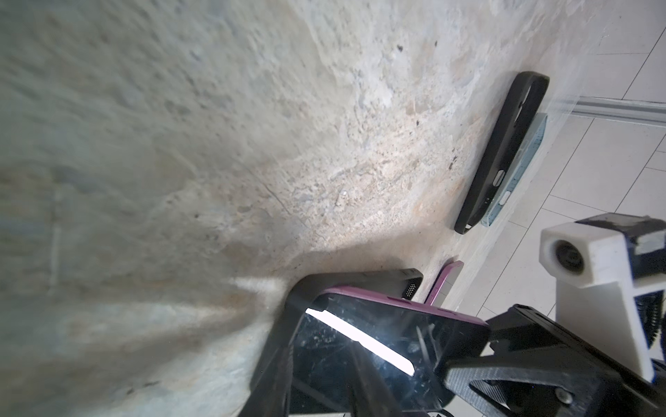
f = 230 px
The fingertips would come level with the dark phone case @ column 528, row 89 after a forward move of 171mm.
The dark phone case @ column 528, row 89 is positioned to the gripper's right.
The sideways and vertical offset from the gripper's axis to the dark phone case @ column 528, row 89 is 187mm to the right and 94mm up.
